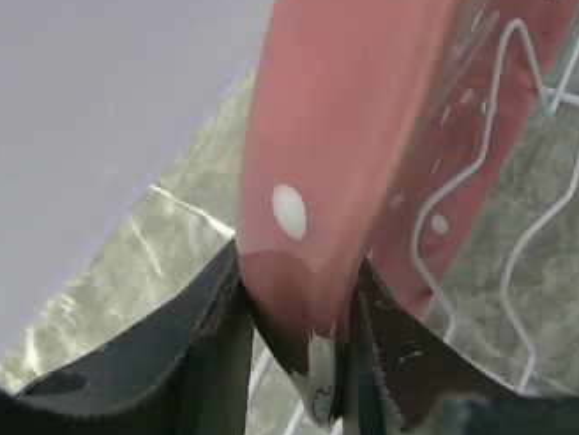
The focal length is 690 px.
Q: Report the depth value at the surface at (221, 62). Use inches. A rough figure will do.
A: 13 inches.
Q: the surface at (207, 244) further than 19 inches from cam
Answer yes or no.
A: No.
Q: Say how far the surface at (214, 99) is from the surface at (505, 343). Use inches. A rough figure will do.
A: 7 inches.
